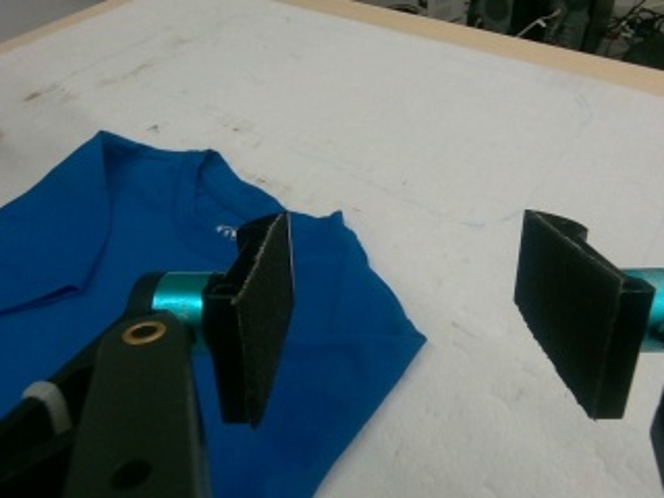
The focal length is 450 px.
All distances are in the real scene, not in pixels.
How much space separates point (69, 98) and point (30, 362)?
0.304m

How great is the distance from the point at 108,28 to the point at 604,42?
1.723m

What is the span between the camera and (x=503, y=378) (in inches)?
8.02

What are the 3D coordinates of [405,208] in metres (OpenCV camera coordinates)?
(0.047, -0.026, 0.286)

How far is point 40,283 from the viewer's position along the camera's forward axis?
0.284m

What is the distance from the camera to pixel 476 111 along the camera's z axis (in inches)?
13.66

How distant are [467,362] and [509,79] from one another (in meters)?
0.268

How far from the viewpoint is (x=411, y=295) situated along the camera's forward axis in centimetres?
24.1

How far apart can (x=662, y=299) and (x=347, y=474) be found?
0.496ft

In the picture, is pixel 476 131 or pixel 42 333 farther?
pixel 476 131

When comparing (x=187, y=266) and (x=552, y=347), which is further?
(x=187, y=266)

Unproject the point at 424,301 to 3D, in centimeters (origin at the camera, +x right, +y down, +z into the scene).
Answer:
(4.9, 2.8, 23.8)

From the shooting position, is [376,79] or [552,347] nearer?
[552,347]

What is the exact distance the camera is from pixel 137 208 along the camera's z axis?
31.8 centimetres

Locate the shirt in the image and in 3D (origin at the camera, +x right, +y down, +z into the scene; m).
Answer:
(77, 258), at (-0.159, 0.006, 0.293)

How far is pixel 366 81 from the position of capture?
398mm

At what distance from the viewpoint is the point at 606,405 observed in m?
0.077

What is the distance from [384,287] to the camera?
0.236 m
